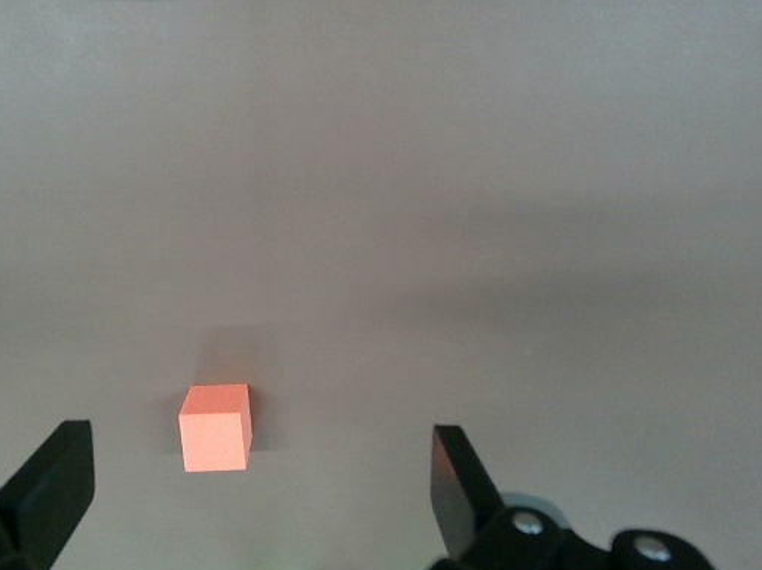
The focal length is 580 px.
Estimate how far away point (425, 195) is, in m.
0.557
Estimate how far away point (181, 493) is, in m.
0.635
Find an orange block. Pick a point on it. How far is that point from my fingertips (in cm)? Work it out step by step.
Where the fingertips would meet: at (267, 435), depth: about 16.4 cm
Orange block: at (214, 416), depth: about 55.1 cm
Ahead = object depth - fingertip depth = 55.1 - 16.4 = 38.7 cm
Right of the fingertips: about -7.6 cm
Down from the fingertips: about 12.3 cm
Distance = sqrt(ahead^2 + right^2 + down^2) = sqrt(38.7^2 + (-7.6)^2 + 12.3^2) = 41.3 cm
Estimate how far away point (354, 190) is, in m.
0.557
